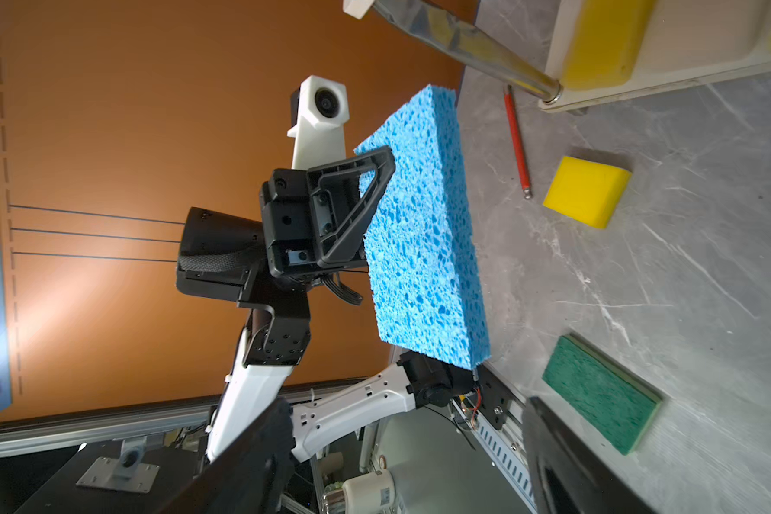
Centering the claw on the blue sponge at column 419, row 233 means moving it 0.009 m right and 0.027 m up.
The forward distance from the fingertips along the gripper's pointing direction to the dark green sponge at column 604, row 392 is 0.174 m.
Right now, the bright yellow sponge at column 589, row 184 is 0.391 m from the gripper tips.
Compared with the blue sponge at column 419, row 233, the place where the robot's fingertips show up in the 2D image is lower.
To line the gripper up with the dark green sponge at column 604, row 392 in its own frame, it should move 0.241 m right and 0.215 m down.
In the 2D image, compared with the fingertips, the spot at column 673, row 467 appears lower.
